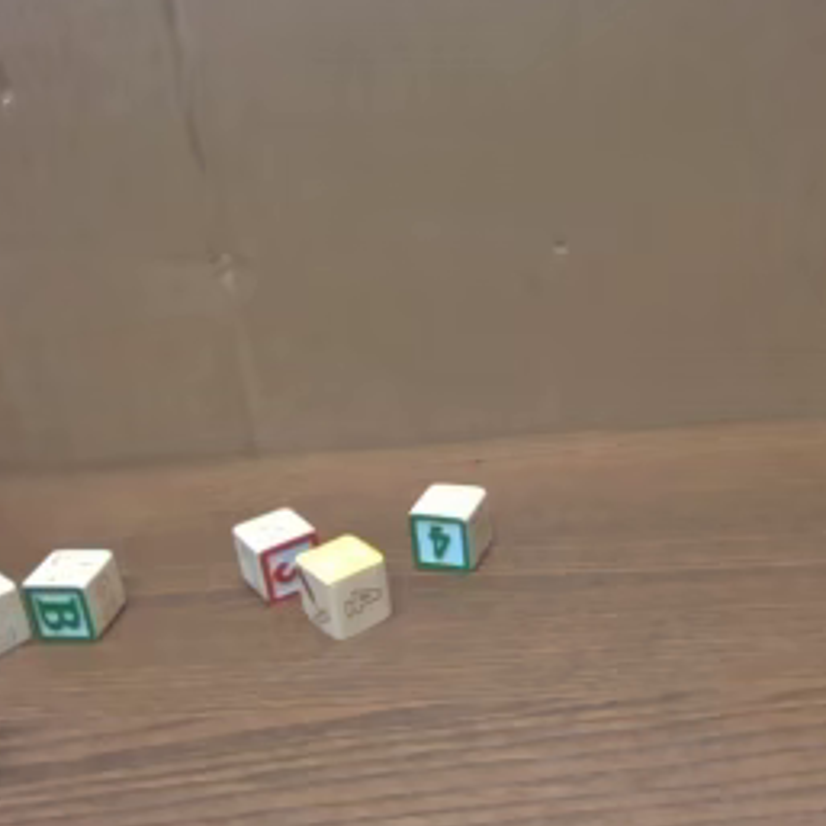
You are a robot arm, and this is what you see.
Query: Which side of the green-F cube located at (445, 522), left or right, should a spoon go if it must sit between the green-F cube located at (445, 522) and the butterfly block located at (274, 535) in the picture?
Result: Left.
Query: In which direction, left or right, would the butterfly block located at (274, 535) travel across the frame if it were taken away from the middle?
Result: Left.
